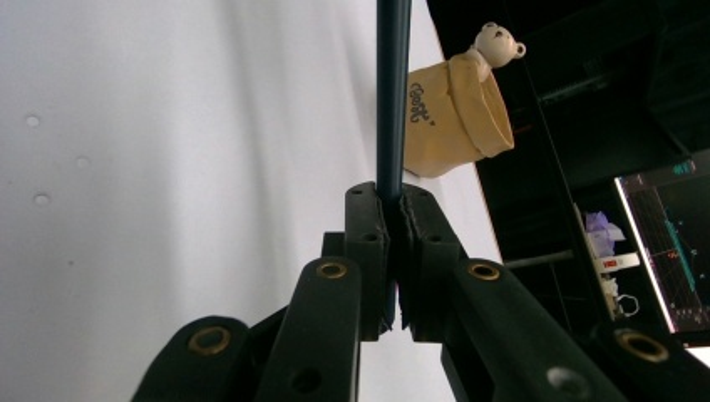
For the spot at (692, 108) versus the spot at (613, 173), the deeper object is the spot at (692, 108).
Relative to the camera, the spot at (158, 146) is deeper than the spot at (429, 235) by 5.7cm.
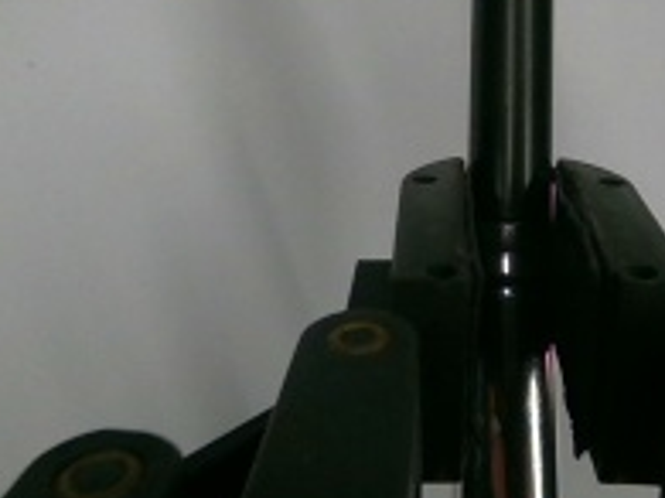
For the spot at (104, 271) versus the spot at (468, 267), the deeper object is the spot at (104, 271).
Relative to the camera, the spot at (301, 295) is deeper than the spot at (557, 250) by 7.6cm.
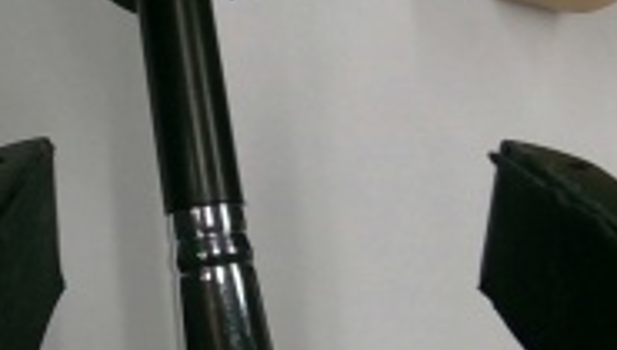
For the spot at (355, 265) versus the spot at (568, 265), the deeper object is the spot at (355, 265).
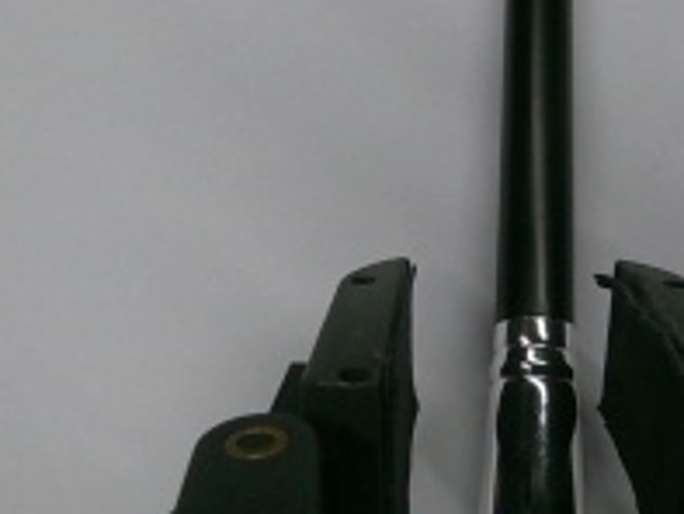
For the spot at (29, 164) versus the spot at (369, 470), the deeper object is the spot at (29, 164).
